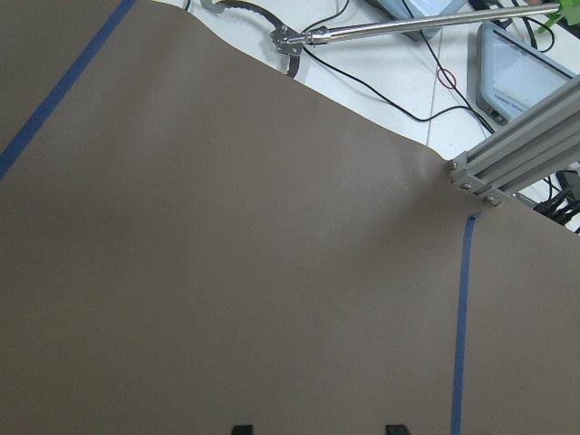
### How far back from the spot at pixel (242, 237) is the spot at pixel (540, 177) along the optical axis? Measure in inches.
3.0in

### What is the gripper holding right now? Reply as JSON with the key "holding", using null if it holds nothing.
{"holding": null}

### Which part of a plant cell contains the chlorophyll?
Chlorophyll is found in the chloroplasts.

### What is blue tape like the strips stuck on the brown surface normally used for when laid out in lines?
It is normally used to mark out boundaries or areas on a surface.

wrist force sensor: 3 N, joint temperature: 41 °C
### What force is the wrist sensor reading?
The wrist force sensor reads 3 N.

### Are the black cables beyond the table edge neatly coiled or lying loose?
They are lying loose.

